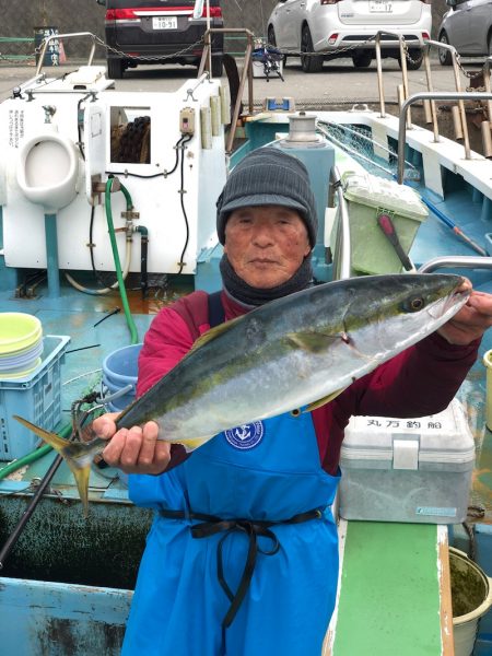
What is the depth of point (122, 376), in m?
4.199
